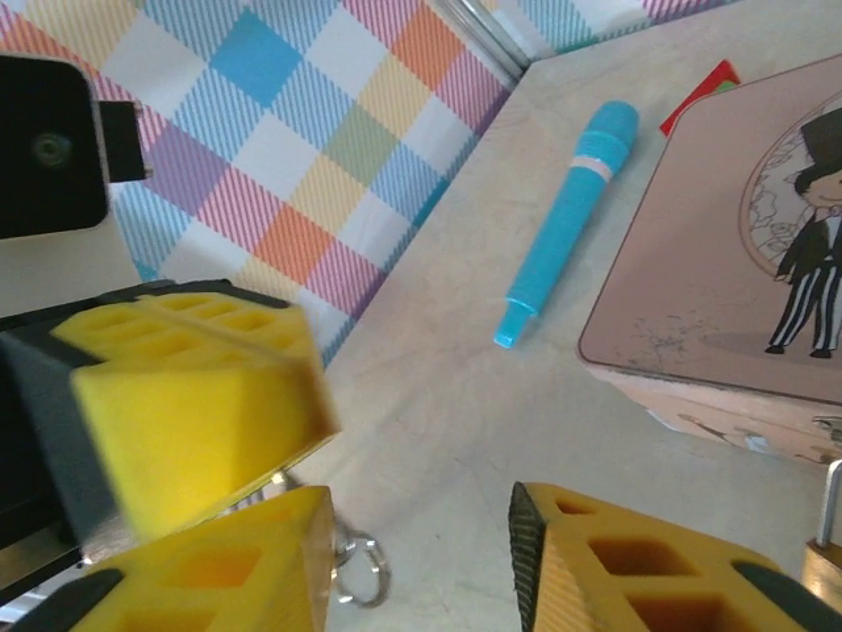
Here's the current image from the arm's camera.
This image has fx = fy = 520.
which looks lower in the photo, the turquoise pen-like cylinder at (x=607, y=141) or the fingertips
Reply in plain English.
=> The fingertips are lower in the photo.
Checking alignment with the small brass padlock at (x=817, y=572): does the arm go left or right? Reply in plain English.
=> To line up with the small brass padlock at (x=817, y=572), the gripper must shift right.
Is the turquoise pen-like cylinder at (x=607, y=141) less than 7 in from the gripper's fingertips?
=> no
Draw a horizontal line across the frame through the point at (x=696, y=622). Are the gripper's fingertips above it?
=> Yes.
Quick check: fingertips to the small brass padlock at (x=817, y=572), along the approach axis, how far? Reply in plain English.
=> Ignoring sideways offset, the small brass padlock at (x=817, y=572) is ahead of the fingertips along the gripper's pointing direction by 7.2 cm.
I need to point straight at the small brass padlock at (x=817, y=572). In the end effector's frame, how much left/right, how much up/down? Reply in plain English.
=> The in-plane displacement from the gripper axis to the small brass padlock at (x=817, y=572) amounts to 15.9 cm to the right and 10.9 cm down.
